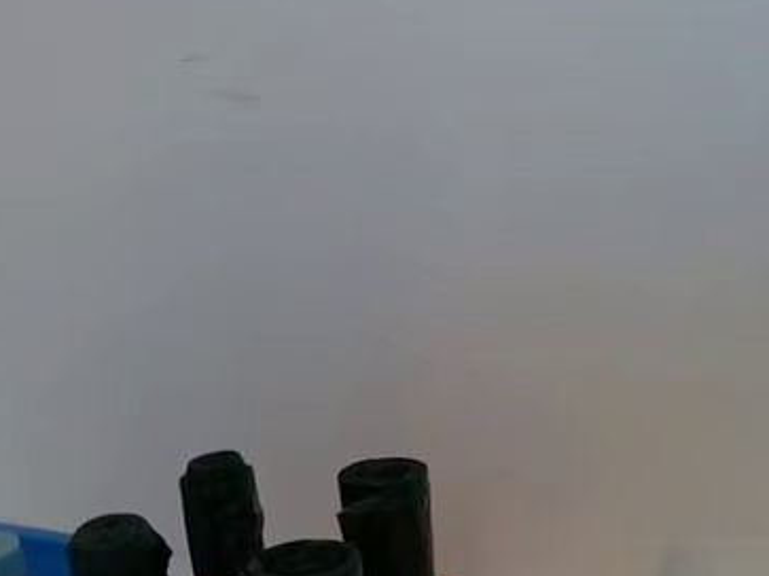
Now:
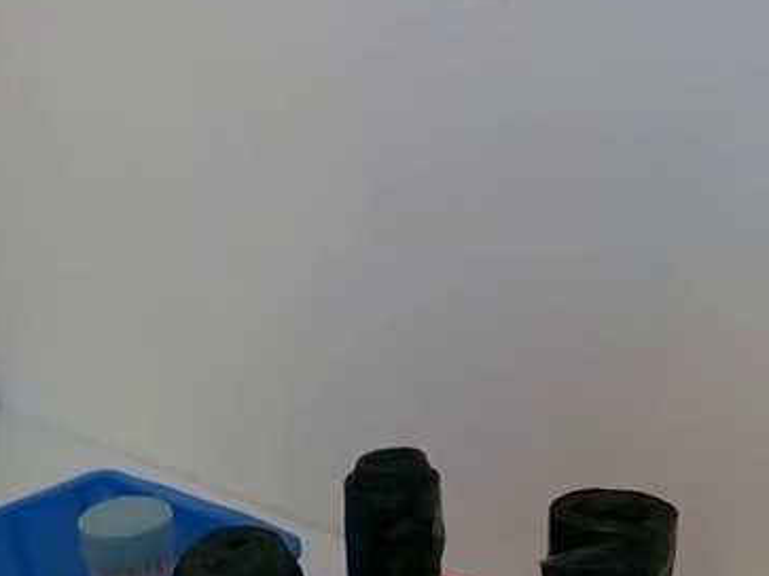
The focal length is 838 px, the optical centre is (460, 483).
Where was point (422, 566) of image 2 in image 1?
[249, 538]
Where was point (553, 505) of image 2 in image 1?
[340, 474]
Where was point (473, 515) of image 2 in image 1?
[282, 512]
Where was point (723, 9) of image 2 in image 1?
[418, 110]
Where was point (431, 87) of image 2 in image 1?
[203, 168]
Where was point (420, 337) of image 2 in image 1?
[218, 369]
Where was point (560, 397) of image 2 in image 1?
[339, 404]
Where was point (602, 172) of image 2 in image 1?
[348, 229]
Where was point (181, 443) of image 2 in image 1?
out of view
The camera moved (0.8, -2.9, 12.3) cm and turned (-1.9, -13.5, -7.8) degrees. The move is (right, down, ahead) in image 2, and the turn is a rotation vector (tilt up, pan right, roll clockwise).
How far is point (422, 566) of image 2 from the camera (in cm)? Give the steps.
In image 1: (249, 538)
Lens distortion: small
Corrected for the turn = (249, 538) rotated by (1.9, 13.5, 7.8) degrees = (447, 494)
Disparity in y = 494 - 566 = -72 px
Pixels from centre = 494 - 483 = 11 px
Depth = (focal length * move down - pixels from centre * move ahead) / disparity = (838 * (-2.9) - 11 * 12.3) / (-72) = (-2430.2 - 135.3) / (-72) = -2565.5 / (-72) = 35.6 cm
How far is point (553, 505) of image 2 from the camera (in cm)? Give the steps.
In image 1: (340, 474)
Lens distortion: small
Corrected for the turn = (340, 474) rotated by (1.9, 13.5, 7.8) degrees = (542, 444)
Disparity in y = 444 - 505 = -61 px
Pixels from centre = 444 - 483 = -39 px
Depth = (focal length * move down - pixels from centre * move ahead) / disparity = (838 * (-2.9) - (-39) * 12.3) / (-61) = (-2430.2 - (-479.7)) / (-61) = -1950.5 / (-61) = 32.0 cm
